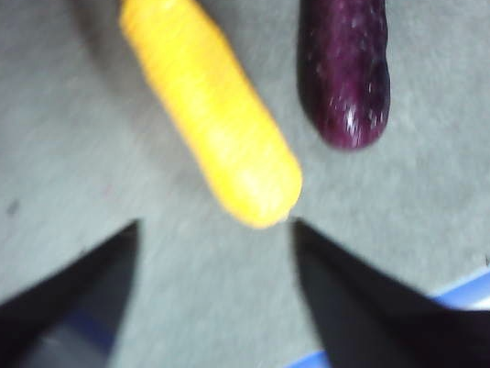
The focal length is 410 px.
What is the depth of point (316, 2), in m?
0.21
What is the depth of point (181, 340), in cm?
23.7
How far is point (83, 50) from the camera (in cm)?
19.8
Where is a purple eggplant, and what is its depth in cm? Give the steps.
Location: (343, 73)
Opposite edges: (299, 38), (386, 38)
Apparent size = 386 - 299 = 87 px
True size ≈ 4.6 cm
Distance = focal length × true size / apparent size = 410 × 4.6 / 87 = 21.7 cm
